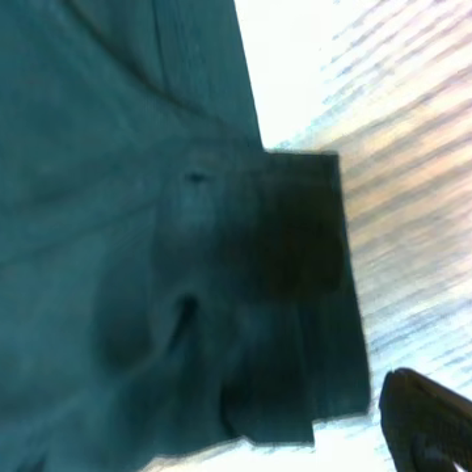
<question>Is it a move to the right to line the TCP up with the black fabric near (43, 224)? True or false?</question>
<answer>False</answer>
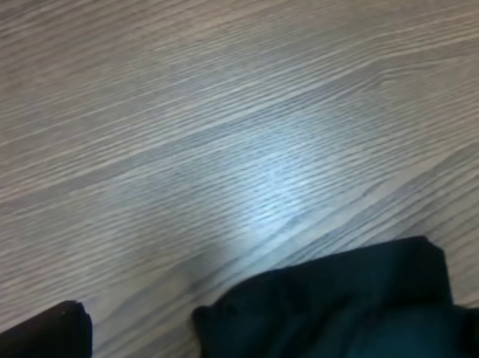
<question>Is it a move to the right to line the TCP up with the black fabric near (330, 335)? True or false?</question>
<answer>True</answer>
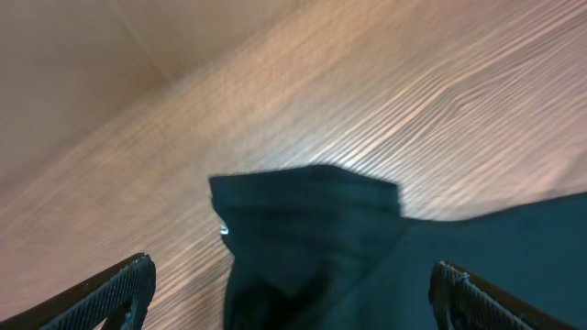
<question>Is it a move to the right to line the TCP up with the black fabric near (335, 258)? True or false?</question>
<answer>True</answer>
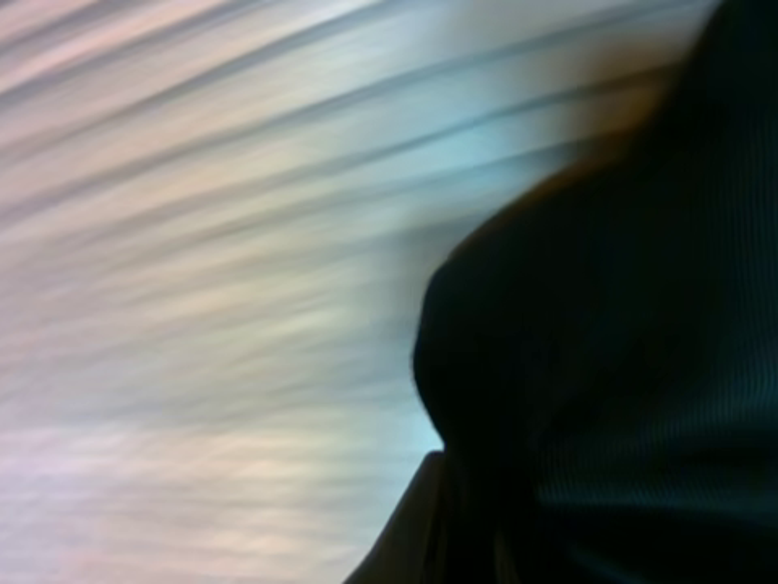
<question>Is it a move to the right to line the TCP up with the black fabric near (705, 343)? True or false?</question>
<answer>True</answer>
